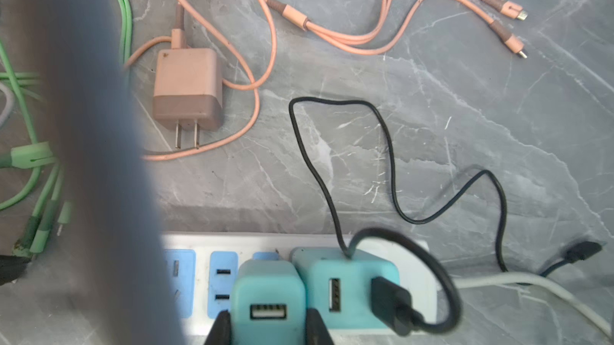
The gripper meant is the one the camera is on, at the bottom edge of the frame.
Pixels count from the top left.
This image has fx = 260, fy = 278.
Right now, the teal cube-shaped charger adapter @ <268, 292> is 17 mm from the gripper tips.
